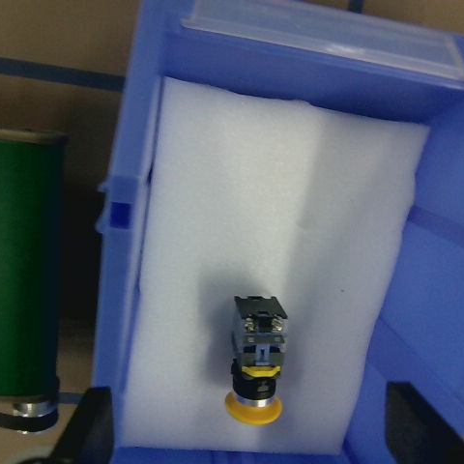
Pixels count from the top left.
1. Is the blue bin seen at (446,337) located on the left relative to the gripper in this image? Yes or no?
No
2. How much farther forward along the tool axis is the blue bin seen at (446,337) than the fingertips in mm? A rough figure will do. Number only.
98
